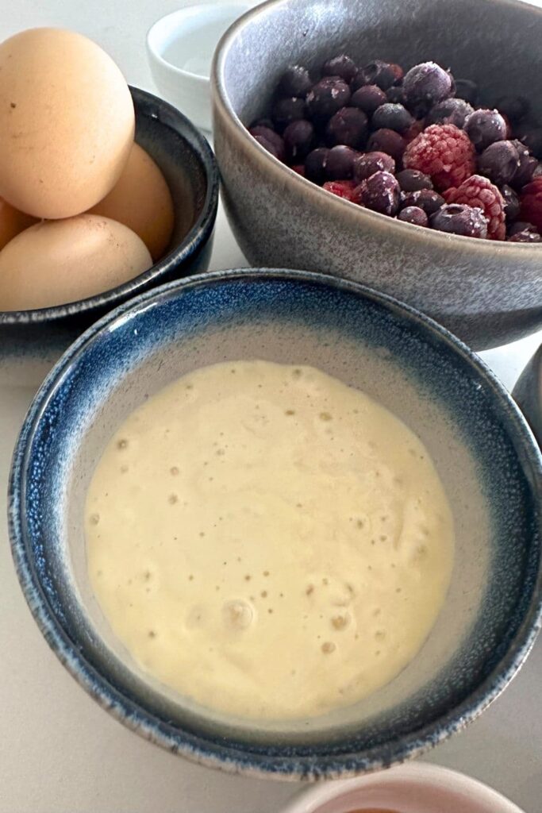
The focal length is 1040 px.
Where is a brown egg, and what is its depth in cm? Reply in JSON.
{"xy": [141, 202], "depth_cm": 34.2}
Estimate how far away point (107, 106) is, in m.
0.313
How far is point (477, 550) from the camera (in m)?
0.274
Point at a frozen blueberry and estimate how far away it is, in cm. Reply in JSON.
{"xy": [460, 221], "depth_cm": 29.6}
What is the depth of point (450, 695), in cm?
24.1
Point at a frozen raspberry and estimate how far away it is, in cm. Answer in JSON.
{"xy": [441, 156], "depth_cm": 32.1}
